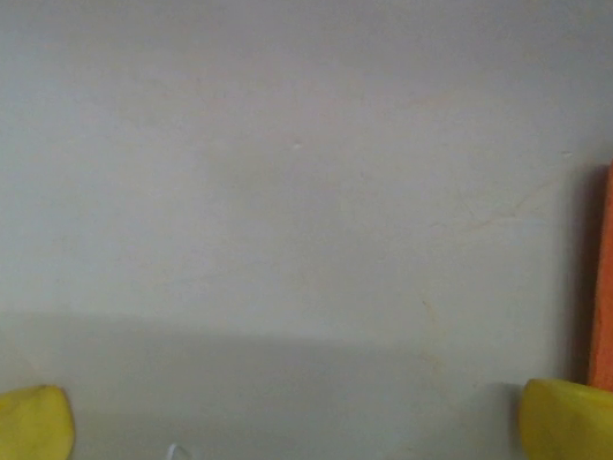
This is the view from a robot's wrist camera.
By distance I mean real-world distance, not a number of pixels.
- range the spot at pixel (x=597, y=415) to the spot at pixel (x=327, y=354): 1.9 inches.
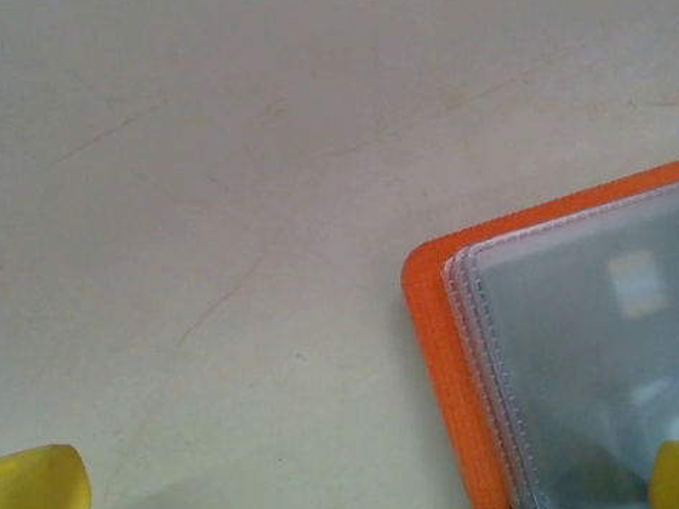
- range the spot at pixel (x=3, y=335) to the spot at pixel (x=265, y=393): 2.3 inches.
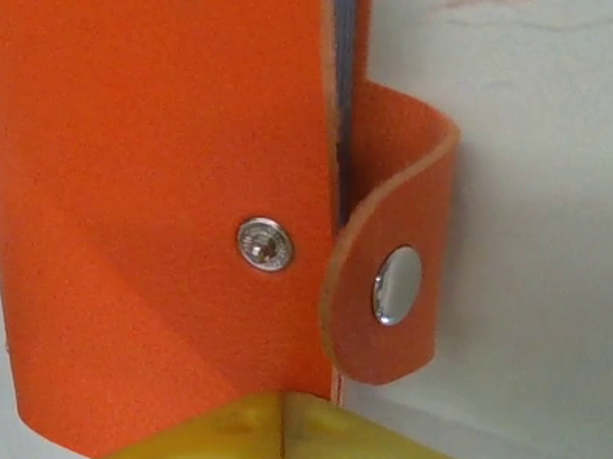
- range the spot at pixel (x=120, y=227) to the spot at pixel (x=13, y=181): 0.9 inches.
